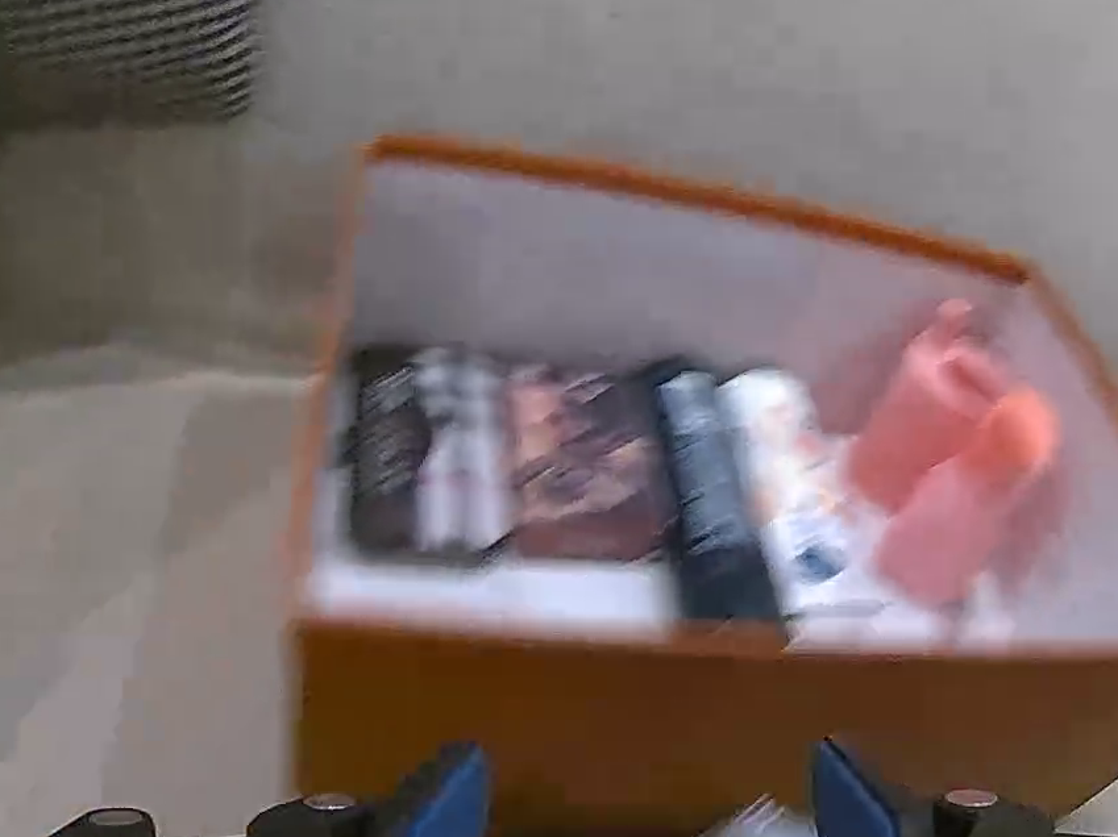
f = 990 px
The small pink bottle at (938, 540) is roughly thirty-six millimetres across.
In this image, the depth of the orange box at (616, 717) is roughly two hundred thirty-one millimetres.
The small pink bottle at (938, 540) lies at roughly three hundred ninety-one millimetres from the camera.
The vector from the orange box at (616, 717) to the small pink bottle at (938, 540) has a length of two hundred six millimetres.
